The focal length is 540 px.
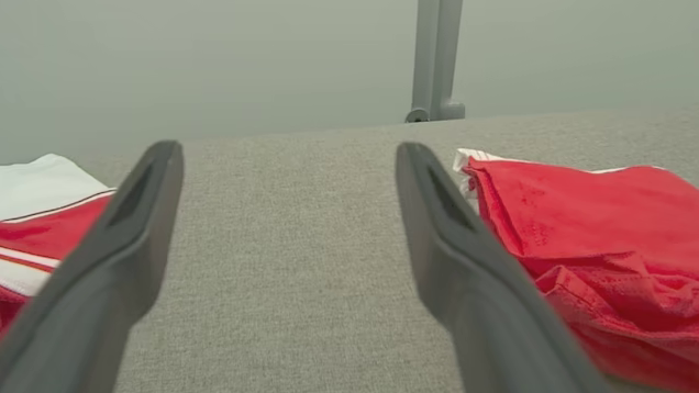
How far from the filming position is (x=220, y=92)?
2.491 feet

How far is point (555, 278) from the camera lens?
246 mm

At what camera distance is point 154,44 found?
0.70 meters

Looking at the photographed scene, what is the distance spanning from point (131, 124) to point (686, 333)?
709 millimetres

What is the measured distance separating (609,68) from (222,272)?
0.76m

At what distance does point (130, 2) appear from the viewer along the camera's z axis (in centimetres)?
66.5

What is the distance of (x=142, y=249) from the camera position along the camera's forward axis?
78mm

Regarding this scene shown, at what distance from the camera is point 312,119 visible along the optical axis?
80.9 centimetres

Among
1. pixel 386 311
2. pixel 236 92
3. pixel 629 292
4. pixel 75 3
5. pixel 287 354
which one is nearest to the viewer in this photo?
pixel 629 292

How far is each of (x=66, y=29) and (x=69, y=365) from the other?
0.74m

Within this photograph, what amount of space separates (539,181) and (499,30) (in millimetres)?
545

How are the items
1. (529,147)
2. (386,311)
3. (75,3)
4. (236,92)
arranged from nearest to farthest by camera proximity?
(386,311) → (529,147) → (75,3) → (236,92)

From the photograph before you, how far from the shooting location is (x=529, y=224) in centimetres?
29.2

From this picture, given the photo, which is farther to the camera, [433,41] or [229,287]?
[433,41]

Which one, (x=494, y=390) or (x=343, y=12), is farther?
(x=343, y=12)

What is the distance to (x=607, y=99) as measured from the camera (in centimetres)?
89.5

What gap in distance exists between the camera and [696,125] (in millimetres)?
518

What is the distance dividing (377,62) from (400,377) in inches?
22.64

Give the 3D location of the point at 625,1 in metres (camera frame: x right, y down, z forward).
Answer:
(0.402, -0.287, 0.808)

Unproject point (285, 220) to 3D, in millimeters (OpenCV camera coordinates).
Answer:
(-44, 16, 377)

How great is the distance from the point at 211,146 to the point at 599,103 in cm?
67.6

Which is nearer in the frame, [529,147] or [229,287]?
[229,287]

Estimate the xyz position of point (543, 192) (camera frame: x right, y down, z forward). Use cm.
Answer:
(10.6, -0.3, 31.4)
